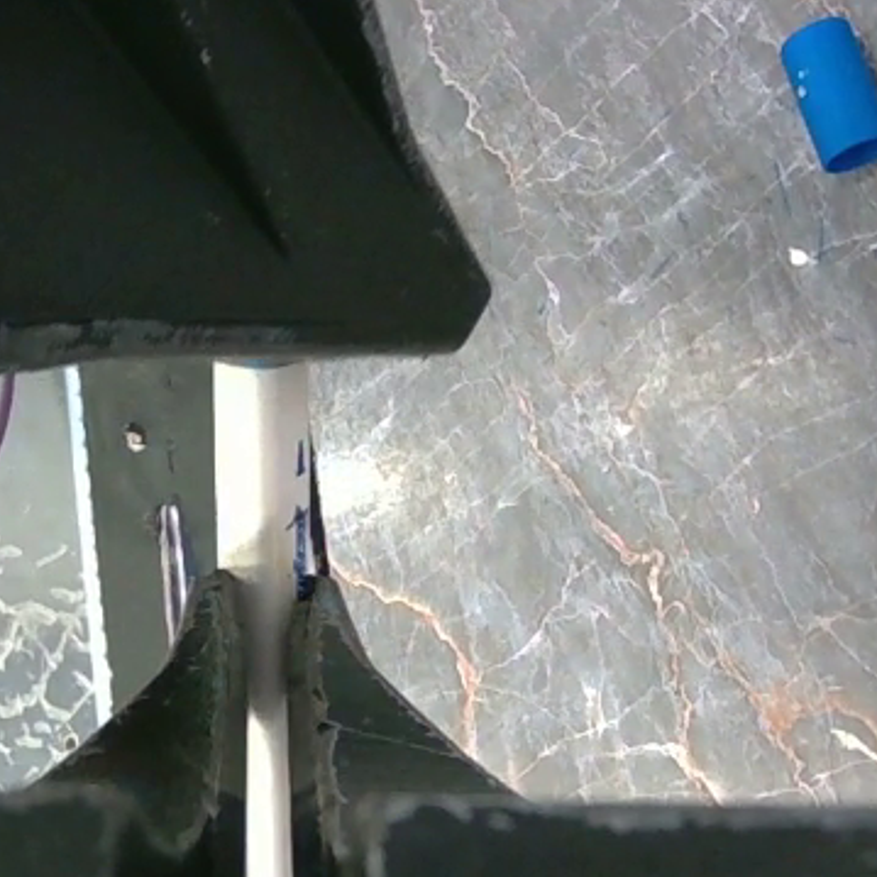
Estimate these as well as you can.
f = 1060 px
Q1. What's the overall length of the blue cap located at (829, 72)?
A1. 3.3cm

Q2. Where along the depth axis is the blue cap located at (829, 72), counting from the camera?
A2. 22.8cm

